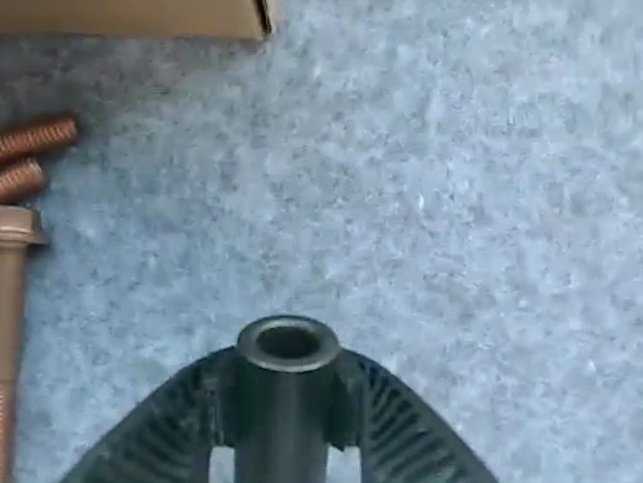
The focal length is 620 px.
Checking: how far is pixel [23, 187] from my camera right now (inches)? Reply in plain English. Its depth is about 6.9in.
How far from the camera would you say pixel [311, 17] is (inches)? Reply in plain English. About 7.0in.
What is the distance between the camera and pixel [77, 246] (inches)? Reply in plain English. About 7.2in.
